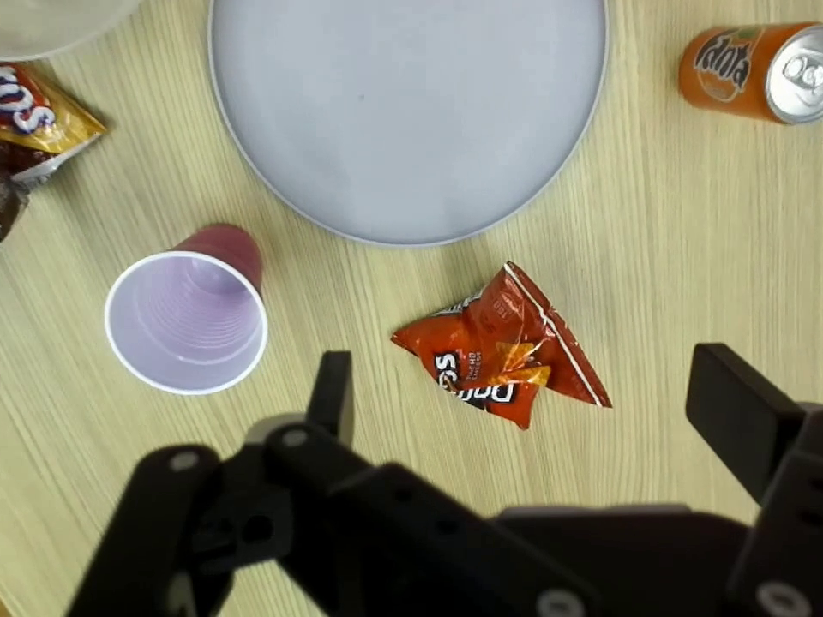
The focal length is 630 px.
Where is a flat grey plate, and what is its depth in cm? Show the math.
Location: (408, 111)
Endpoints: (226, 123), (588, 123)
Apparent span = 588 - 226 = 362 px
True span ~ 25.3 cm
Distance from the camera = focal length * true span / apparent span = 630 * 25.3 / 362 = 44.0 cm
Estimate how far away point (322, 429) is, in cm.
12.3
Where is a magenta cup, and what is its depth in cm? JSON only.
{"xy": [189, 321], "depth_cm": 42.2}
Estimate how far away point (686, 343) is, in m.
0.53
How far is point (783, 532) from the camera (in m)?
0.08
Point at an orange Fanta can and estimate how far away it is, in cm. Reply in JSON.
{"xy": [741, 73], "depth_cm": 37.6}
